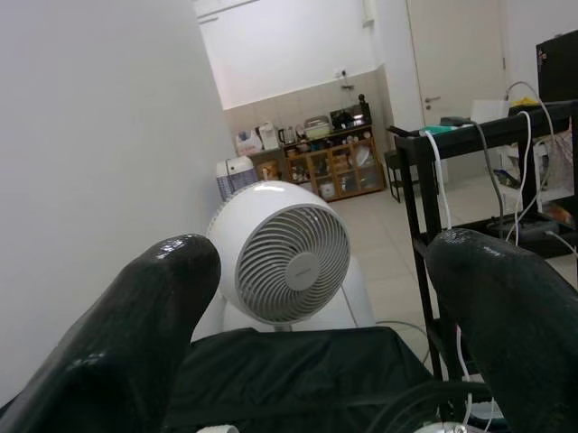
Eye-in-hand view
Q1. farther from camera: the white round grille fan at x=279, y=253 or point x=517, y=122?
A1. Point x=517, y=122.

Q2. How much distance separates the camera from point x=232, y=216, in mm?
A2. 671 mm.

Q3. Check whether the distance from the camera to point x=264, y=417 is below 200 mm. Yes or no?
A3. No.

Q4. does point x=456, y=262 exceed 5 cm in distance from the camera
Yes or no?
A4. Yes.

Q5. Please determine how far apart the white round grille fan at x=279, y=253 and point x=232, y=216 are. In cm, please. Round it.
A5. 11 cm.

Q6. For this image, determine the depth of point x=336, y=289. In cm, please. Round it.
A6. 74 cm.

